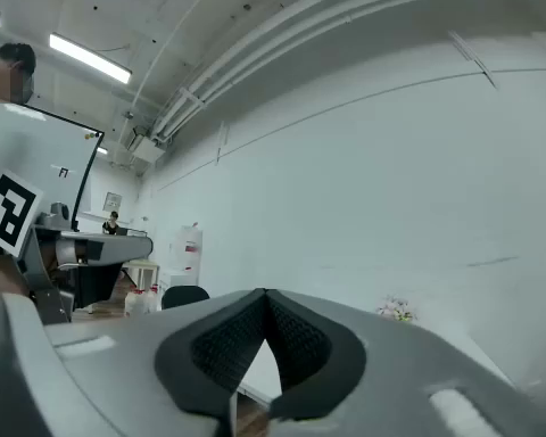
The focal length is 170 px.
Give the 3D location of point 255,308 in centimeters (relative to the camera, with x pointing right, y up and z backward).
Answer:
(-1.0, -5.4, -9.7)

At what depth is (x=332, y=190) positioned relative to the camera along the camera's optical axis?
3.109ft

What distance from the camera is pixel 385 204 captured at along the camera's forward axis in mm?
766

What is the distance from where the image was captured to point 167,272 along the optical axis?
1383mm

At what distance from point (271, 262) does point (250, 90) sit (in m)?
1.969

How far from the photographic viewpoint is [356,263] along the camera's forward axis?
0.798 meters

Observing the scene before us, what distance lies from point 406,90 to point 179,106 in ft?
7.296

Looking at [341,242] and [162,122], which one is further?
[162,122]

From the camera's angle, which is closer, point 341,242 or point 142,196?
point 341,242

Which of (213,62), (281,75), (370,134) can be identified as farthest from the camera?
(281,75)

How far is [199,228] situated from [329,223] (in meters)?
1.336

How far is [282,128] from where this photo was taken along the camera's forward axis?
1.278 metres

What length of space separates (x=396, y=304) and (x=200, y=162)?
2.292m

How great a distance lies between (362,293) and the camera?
74.9cm

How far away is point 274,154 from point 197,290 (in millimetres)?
1260

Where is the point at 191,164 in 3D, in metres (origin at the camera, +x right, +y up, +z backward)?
(-1.140, 0.753, -2.199)

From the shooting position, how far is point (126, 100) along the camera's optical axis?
2.090 metres

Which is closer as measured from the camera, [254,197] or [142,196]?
[254,197]

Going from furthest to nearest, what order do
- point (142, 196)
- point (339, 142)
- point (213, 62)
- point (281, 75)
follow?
1. point (142, 196)
2. point (281, 75)
3. point (213, 62)
4. point (339, 142)

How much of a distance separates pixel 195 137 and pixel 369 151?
252.3 cm

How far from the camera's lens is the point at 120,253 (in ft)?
0.446

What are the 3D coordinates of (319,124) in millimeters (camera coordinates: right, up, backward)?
(324, 646, -1078)

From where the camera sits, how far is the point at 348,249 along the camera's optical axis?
2.743 feet
